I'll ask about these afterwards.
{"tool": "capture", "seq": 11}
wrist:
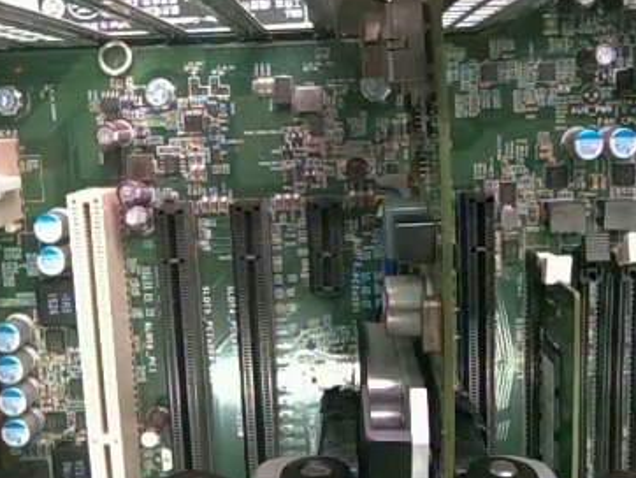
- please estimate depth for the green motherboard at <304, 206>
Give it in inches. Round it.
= 7
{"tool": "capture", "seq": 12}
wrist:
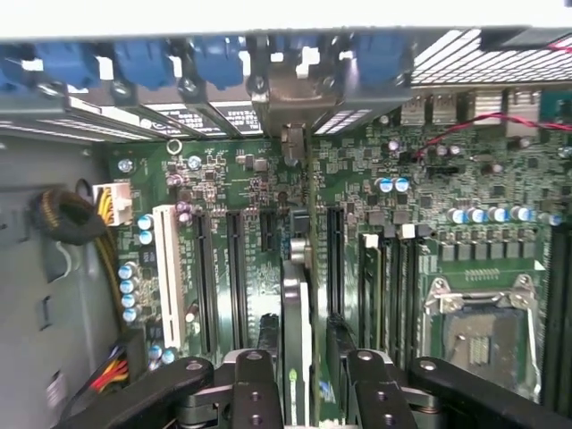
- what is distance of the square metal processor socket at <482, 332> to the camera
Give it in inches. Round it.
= 9
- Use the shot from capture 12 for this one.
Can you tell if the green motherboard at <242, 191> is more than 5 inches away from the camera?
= yes
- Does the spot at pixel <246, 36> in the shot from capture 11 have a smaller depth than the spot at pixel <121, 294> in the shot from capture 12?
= yes
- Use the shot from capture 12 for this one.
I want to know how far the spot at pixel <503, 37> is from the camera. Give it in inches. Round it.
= 3
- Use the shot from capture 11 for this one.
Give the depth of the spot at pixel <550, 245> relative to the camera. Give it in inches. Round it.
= 7
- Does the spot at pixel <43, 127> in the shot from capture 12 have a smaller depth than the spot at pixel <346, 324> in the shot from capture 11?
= yes
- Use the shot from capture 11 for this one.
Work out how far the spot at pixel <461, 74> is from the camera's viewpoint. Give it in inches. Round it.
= 7
